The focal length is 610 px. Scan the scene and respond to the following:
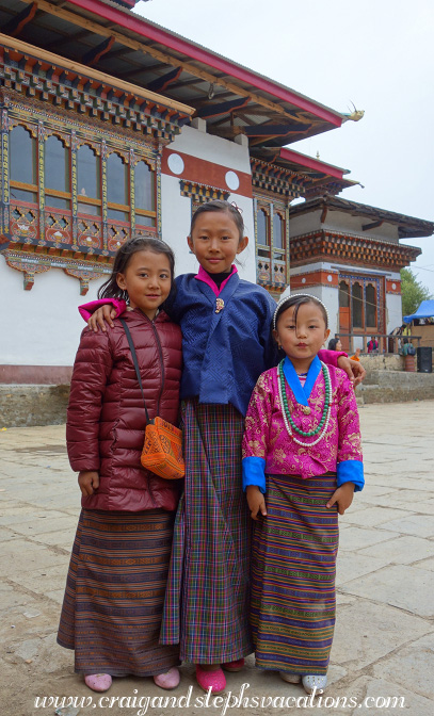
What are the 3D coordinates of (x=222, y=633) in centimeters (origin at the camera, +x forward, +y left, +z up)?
(188, -2, -86)

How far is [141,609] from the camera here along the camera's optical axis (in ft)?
6.29

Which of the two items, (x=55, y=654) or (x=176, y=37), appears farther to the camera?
(x=176, y=37)

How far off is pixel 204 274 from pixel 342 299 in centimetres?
1797

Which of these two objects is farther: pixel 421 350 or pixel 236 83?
pixel 421 350

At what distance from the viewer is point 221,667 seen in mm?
1976

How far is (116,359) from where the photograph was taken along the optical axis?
6.47ft

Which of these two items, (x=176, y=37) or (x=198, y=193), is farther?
(x=198, y=193)

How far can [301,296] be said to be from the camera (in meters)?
2.03

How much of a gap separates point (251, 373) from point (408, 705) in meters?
1.10

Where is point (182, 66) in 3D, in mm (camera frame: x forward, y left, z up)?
(11148, 628, 5368)

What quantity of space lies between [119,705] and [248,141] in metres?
14.0

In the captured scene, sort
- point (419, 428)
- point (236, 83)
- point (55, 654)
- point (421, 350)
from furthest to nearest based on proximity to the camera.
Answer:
point (421, 350)
point (236, 83)
point (419, 428)
point (55, 654)

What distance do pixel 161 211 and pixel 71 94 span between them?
2.81 meters

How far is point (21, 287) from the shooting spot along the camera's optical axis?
10.2 m

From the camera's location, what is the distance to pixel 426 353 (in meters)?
19.6

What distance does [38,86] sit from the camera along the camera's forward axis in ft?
32.2

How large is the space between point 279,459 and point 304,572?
14.1 inches

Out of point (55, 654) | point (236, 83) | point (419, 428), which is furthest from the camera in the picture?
point (236, 83)

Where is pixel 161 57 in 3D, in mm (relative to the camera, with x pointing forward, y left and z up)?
(10836, 992, 5390)

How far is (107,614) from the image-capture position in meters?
1.92

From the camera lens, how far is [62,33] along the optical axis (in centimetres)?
1029

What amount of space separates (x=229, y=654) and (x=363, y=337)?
18327mm
